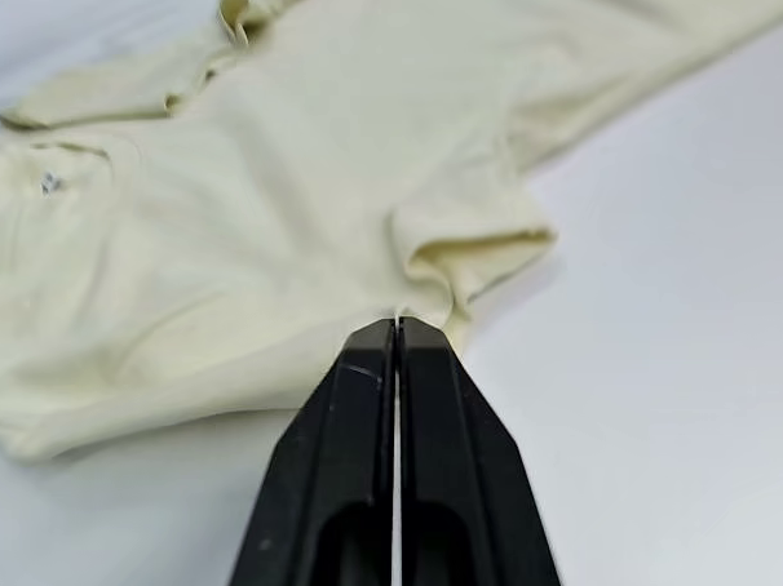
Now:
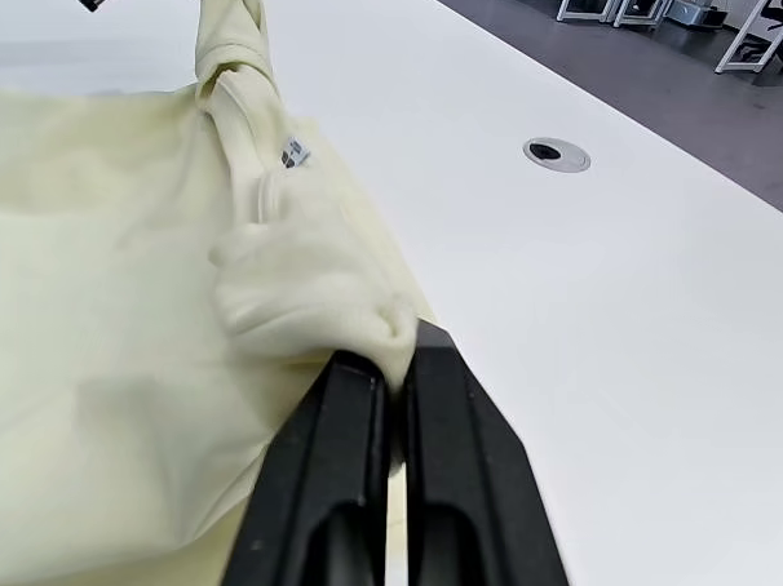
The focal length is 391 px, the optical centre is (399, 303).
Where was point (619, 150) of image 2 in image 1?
out of view
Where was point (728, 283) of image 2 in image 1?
out of view
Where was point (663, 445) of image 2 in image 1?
out of view
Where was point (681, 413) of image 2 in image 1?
out of view
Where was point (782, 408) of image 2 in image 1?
out of view
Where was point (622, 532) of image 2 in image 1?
out of view
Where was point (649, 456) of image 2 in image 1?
[782, 47]
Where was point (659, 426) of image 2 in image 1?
[781, 32]
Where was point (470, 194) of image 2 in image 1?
out of view
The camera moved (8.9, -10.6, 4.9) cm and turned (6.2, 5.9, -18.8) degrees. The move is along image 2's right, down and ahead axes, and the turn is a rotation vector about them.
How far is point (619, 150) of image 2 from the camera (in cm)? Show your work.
In image 1: out of view, so can't triangulate
Depth ≈ 35.9 cm
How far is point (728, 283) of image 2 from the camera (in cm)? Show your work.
In image 1: out of view, so can't triangulate
Depth ≈ 25.1 cm
